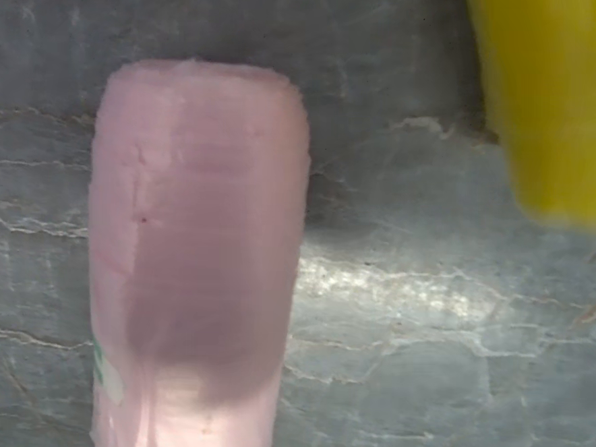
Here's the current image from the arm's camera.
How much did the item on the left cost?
I can't tell its price from the photo.
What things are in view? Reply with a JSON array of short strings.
["pink rounded object", "yellow object", "grey stone-like surface"]
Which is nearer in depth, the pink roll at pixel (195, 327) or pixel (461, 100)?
The pink roll at pixel (195, 327)
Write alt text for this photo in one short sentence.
A pink, wrapped-looking object lies on a grey, cracked-looking surface with part of something yellow at the upper right.
